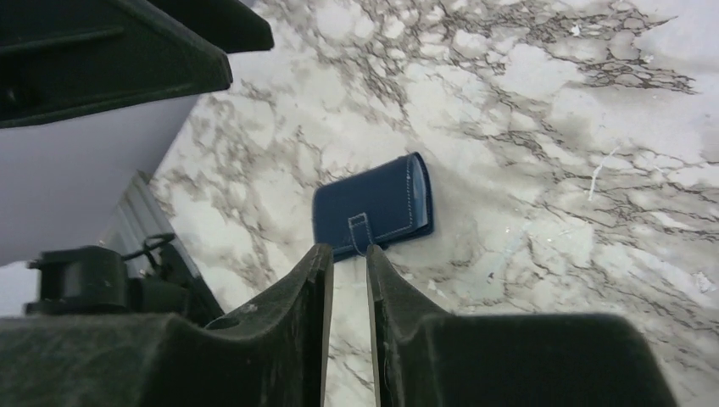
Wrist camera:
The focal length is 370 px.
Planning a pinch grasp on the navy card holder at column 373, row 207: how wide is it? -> 7 cm.
